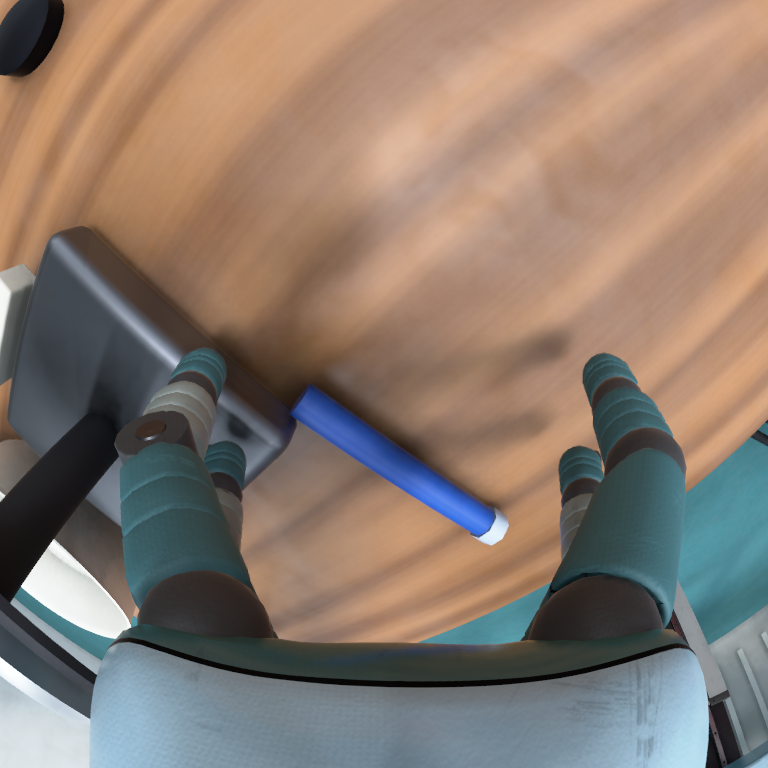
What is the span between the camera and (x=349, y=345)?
15.6cm

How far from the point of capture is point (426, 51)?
0.332 ft

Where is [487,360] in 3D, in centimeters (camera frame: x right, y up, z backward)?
(4.2, 1.0, -15.6)

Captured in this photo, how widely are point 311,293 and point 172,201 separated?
7.1cm

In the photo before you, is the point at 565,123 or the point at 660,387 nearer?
the point at 565,123

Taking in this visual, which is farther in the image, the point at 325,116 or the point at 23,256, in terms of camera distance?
the point at 23,256

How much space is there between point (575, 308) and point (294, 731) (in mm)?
159

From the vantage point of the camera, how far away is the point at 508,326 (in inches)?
5.85

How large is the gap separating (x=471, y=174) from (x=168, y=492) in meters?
0.132

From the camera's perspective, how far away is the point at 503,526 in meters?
0.181

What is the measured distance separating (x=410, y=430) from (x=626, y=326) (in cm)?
10.7

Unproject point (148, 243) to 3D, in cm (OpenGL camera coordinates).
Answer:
(-9.9, 5.9, -13.7)

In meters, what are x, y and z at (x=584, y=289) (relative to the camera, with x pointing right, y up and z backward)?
(0.080, 0.038, -0.139)

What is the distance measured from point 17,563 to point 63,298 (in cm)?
10.4

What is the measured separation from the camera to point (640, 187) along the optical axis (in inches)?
4.61

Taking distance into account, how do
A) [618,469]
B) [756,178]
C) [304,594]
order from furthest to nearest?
[304,594] > [756,178] > [618,469]

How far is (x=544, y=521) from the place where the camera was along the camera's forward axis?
0.200 metres

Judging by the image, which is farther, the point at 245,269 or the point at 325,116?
the point at 245,269

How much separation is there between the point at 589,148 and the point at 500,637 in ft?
7.689

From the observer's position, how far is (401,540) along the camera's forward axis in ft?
0.686

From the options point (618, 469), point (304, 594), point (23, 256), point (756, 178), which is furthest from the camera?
point (304, 594)

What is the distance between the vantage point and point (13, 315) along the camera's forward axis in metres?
0.121

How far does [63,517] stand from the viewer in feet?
0.357
